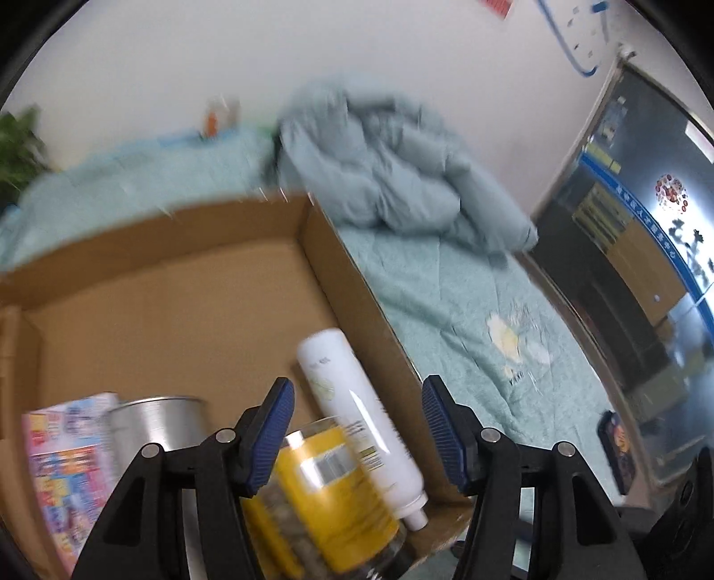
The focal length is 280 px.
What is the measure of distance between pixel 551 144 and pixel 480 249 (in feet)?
5.230

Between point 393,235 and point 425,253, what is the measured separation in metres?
0.056

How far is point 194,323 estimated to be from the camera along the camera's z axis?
0.234 metres

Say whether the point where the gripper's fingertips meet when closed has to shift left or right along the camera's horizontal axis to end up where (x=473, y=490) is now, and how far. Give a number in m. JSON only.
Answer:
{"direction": "right", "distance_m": 0.035}

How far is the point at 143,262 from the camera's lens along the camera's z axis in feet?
0.771

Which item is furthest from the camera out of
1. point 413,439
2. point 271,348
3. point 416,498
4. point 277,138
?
point 277,138

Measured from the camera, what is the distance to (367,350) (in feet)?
0.767

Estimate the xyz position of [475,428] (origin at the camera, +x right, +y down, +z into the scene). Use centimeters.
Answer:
(3.9, 4.0, 8.0)

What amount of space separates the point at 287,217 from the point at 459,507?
0.327 m

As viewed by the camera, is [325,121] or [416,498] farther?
[325,121]

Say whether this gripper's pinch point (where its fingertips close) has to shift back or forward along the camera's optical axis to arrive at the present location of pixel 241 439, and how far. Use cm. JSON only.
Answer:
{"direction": "back", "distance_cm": 5.9}

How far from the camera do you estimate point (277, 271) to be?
0.966 feet

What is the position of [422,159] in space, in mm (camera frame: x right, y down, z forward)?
(96, -223, 359)

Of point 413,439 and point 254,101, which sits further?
point 254,101

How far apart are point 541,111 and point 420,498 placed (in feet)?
5.611

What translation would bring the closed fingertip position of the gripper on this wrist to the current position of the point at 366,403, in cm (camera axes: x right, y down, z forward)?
(0.7, 3.6, 6.6)

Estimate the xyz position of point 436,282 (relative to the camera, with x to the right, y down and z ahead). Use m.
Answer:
(0.110, -0.037, 0.374)

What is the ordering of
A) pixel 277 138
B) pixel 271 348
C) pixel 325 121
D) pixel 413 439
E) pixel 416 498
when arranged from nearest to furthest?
pixel 416 498 < pixel 413 439 < pixel 271 348 < pixel 325 121 < pixel 277 138

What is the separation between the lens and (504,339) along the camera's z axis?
0.345 metres

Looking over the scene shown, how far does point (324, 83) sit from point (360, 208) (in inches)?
9.92

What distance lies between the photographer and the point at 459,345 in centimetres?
30.7

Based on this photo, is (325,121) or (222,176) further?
(222,176)

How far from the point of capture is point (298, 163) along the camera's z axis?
330 millimetres

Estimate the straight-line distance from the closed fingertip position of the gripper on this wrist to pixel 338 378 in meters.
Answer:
0.075

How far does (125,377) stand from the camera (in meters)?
0.182

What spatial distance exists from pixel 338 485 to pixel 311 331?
16.0 cm

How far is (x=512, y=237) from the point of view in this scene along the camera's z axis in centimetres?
38.3
